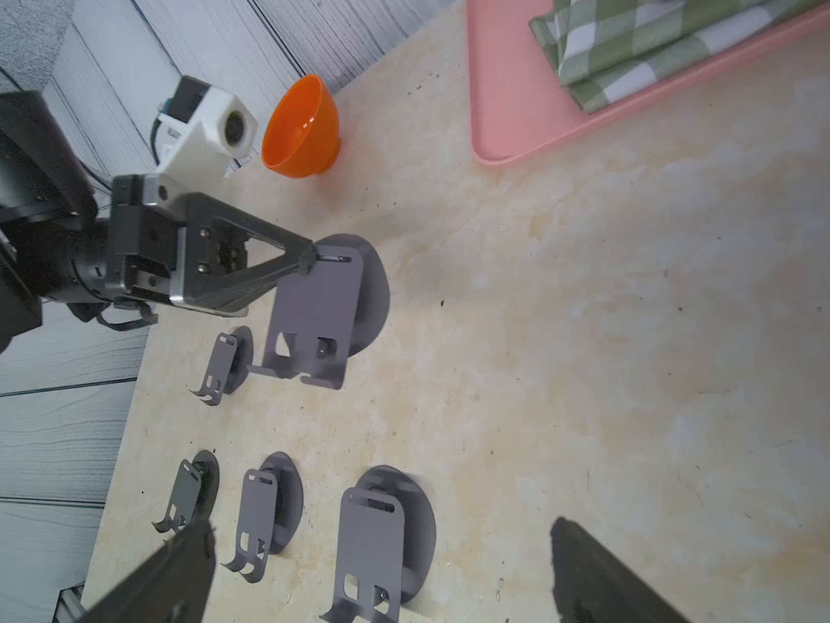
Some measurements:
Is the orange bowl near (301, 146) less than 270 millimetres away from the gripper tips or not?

no

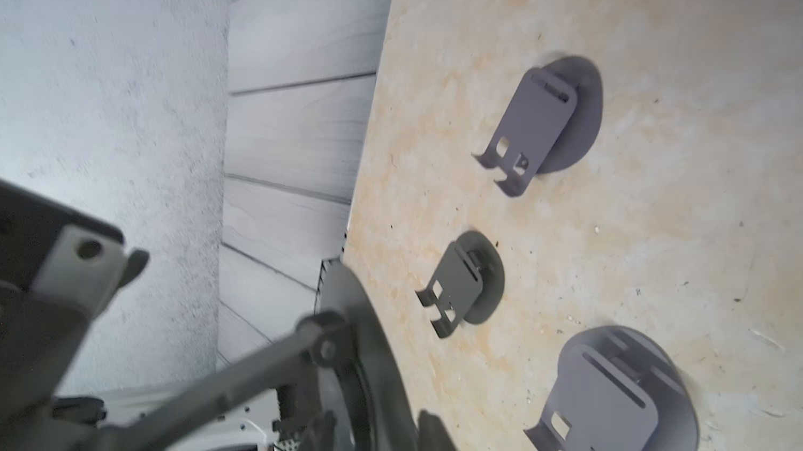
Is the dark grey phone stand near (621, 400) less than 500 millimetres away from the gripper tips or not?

yes

